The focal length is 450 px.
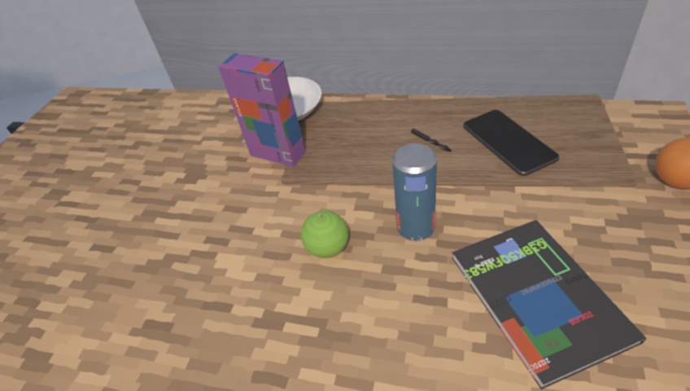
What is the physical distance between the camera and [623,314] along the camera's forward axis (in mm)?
490

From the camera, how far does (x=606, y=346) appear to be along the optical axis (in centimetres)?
46.8

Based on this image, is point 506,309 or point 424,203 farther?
point 424,203

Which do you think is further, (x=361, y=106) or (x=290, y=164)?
(x=361, y=106)

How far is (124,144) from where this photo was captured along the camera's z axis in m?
0.862

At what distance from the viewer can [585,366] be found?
1.535ft

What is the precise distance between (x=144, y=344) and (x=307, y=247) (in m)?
0.232

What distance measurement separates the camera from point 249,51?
1297 millimetres

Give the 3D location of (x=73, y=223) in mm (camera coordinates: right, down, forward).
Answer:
(-438, 45, 724)

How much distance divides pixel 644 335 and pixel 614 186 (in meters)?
0.236

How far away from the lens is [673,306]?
503mm

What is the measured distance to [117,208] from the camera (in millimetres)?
736

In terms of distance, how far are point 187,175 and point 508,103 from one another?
22.69 inches

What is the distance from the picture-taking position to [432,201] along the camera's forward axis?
564 mm

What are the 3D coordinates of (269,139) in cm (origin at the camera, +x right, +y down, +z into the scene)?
(-12.2, -9.0, 72.5)

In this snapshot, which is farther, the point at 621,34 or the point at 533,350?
the point at 621,34

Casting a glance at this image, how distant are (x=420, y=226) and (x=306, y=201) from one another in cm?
19.3

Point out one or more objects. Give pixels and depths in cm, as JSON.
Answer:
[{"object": "phone", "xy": [511, 142], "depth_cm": 70.9}, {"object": "box", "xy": [264, 107], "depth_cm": 67.7}, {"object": "book", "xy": [545, 303], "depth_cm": 51.0}]
